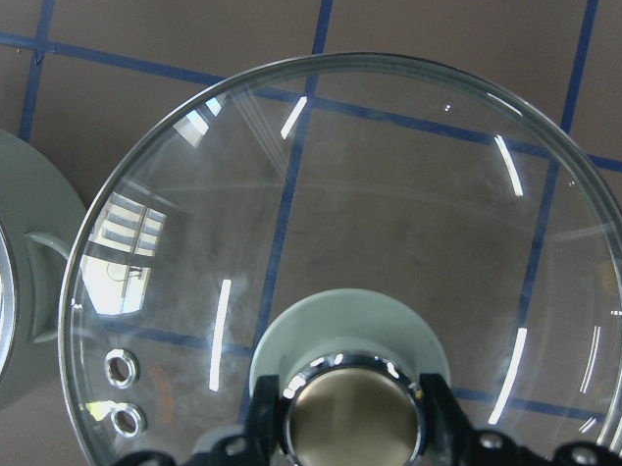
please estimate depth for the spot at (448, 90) 19.0cm
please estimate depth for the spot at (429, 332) 16.1cm
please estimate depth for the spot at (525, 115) 18.7cm
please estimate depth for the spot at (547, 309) 40.0cm
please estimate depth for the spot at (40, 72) 40.3cm
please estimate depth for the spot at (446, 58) 40.4cm
